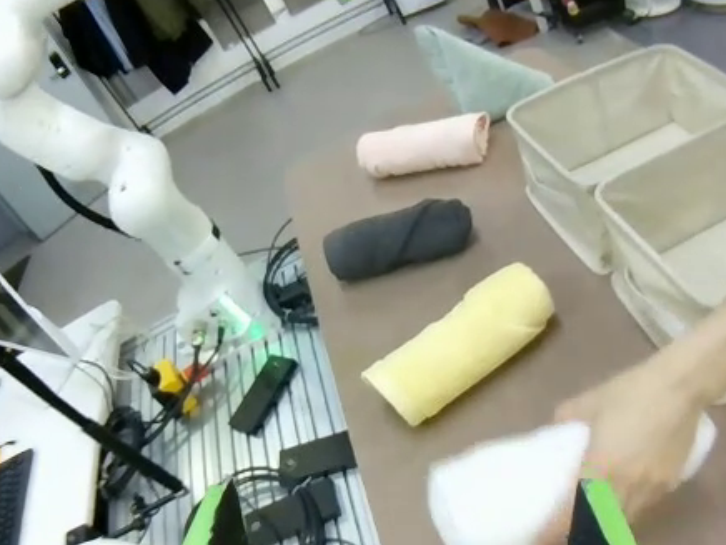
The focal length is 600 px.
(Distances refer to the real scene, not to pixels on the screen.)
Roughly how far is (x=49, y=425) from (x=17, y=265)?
370.2 centimetres

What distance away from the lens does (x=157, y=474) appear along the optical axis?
788mm

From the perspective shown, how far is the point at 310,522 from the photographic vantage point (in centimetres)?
77.6

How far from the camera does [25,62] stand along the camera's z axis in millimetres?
759

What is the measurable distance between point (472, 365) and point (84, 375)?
0.899 m

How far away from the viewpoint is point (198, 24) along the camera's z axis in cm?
404.5

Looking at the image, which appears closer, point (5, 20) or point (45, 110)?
point (5, 20)

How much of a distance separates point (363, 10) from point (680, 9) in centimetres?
228.0

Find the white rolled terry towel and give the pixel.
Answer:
(503, 494)

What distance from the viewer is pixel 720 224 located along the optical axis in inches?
26.37

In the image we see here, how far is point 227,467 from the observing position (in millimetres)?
932

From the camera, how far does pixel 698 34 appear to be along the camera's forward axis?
259.4 centimetres

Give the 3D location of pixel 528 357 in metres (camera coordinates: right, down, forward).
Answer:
(0.187, 0.094, 0.662)

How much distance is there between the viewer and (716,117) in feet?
2.335

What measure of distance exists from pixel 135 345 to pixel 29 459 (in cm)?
34.4

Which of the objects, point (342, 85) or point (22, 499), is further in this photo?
point (342, 85)

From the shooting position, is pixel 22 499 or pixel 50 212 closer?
pixel 22 499

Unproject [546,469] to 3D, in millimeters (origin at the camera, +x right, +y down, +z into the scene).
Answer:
(126, 134, 386)
